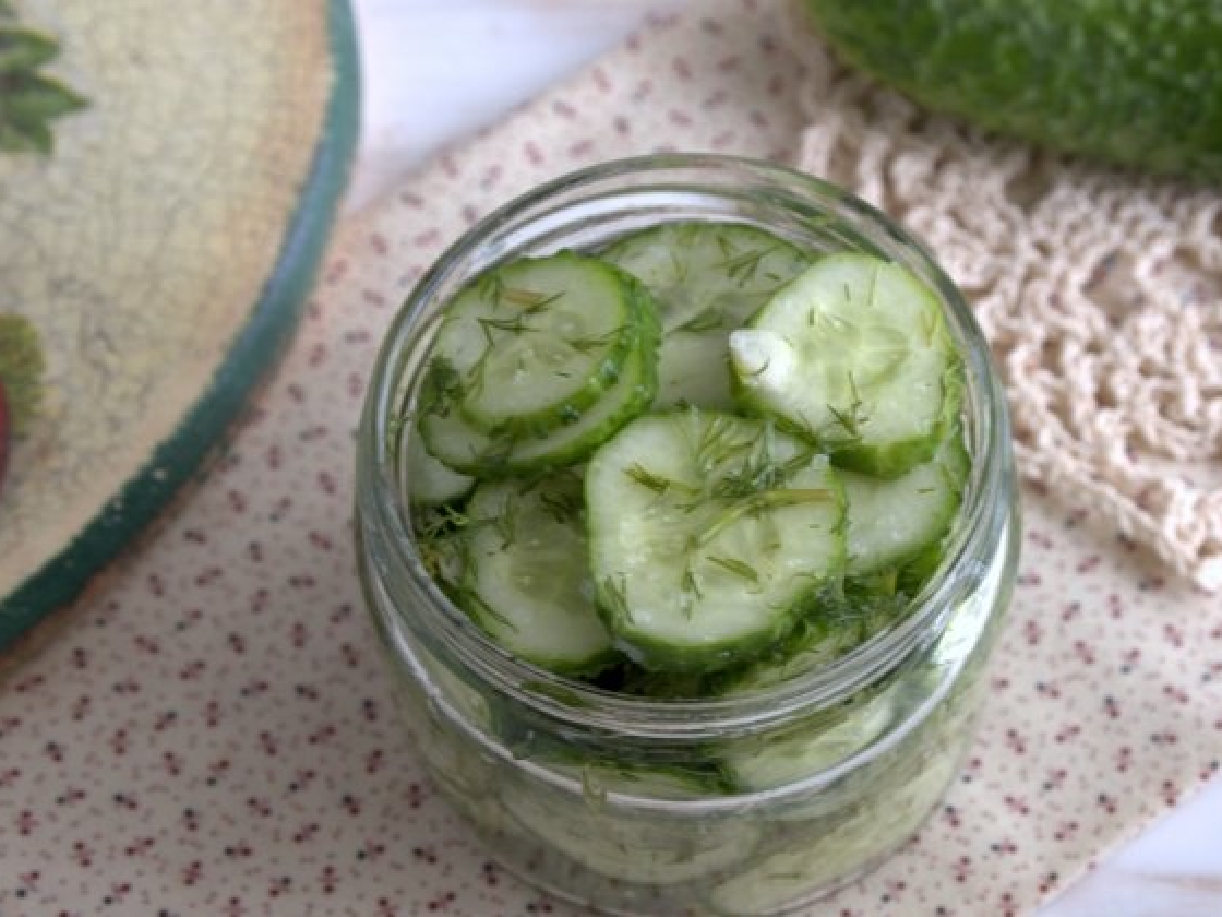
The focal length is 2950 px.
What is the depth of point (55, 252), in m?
0.462
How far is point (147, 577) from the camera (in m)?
0.455
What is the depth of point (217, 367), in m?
0.455
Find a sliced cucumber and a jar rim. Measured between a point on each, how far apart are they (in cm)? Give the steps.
Sliced cucumber: pixel (708, 536), depth ~ 36.7 cm
Jar rim: pixel (743, 704), depth ~ 36.6 cm
Gap in the image plane ~ 2.1 cm
Depth gap = 36.7 - 36.6 = 0.1 cm
Total distance = sqrt(gap in the image plane**2 + depth gap**2) = sqrt(2.1**2 + 0.1**2) = 2.1 cm
